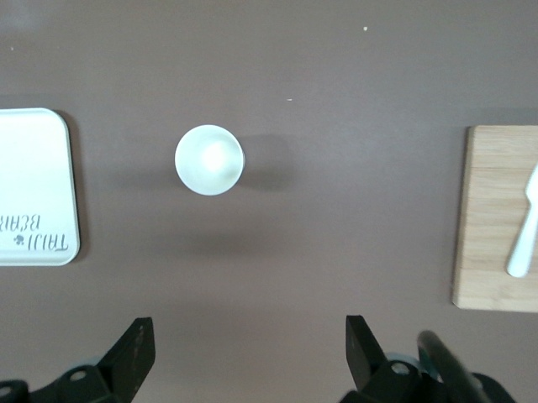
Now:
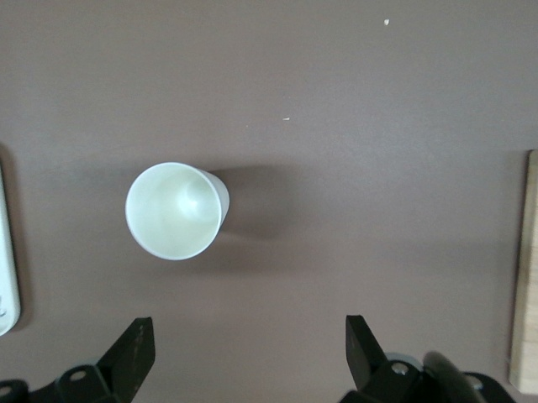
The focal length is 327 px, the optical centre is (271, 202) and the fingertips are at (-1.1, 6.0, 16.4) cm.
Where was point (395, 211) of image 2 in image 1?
[369, 171]
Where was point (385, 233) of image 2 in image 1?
[362, 188]
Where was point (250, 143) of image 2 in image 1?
[262, 117]
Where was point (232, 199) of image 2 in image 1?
[248, 158]
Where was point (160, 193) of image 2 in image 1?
[197, 150]
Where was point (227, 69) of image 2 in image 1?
[246, 58]
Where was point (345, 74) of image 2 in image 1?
[334, 66]
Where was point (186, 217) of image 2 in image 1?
[213, 170]
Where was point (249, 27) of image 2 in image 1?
[263, 26]
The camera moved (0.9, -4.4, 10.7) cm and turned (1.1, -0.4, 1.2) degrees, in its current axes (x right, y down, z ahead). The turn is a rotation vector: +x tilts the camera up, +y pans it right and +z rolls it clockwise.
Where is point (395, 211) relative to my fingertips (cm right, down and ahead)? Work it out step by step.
Same point in image 1: (369, 171)
Lens distortion: small
Corrected for the turn = (369, 171) rotated by (-1.1, 0.4, -1.2) degrees = (371, 175)
Disparity in y = 175 - 211 = -36 px
Pixels from centre = 175 - 202 = -27 px
Depth = (focal length * move down - pixels from centre * move ahead) / disparity = (327 * (-4.4) - (-27) * 10.7) / (-36) = (-1438.8 - (-288.9)) / (-36) = -1149.9 / (-36) = 31.9 cm
Right of the camera = (x - centre x) * depth / focal length = (395 - 271) * 31.9 / 327 = 12.1 cm
Down from the camera = (y - centre y) * depth / focal length = (211 - 202) * 31.9 / 327 = 0.9 cm
From the fingertips = (right, down, depth) - fingertips = (12.1, 0.9, 31.9) - (-1.1, 6.0, 16.4) = (13.2, -5.1, 15.5) cm
Would closing now pinch that exact spot? no
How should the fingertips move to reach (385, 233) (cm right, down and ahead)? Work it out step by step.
Same point in image 1: (362, 188)
Lens distortion: small
Corrected for the turn = (362, 188) rotated by (-1.1, 0.4, -1.2) degrees = (364, 192)
Disparity in y = 192 - 233 = -41 px
Pixels from centre = 192 - 202 = -10 px
Depth = (focal length * move down - pixels from centre * move ahead) / disparity = (327 * (-4.4) - (-10) * 10.7) / (-41) = (-1438.8 - (-107)) / (-41) = -1331.8 / (-41) = 32.5 cm
Right of the camera = (x - centre x) * depth / focal length = (385 - 271) * 32.5 / 327 = 11.3 cm
Down from the camera = (y - centre y) * depth / focal length = (233 - 202) * 32.5 / 327 = 3.1 cm
From the fingertips = (right, down, depth) - fingertips = (11.3, 3.1, 32.5) - (-1.1, 6.0, 16.4) = (12.4, -2.9, 16.1) cm
Would closing now pinch that exact spot? no
